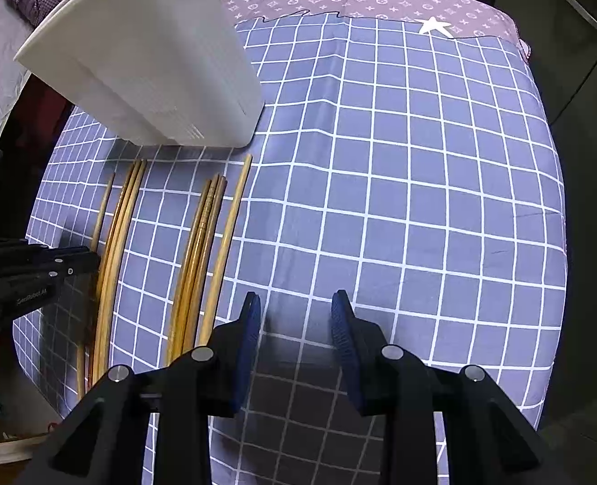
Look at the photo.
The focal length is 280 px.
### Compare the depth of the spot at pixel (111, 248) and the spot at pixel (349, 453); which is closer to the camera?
the spot at pixel (349, 453)

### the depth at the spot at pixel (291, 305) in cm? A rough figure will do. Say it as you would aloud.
seventeen centimetres

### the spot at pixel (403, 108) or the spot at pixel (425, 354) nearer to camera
the spot at pixel (425, 354)

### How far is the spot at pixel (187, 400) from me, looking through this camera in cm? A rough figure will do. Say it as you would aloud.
six centimetres

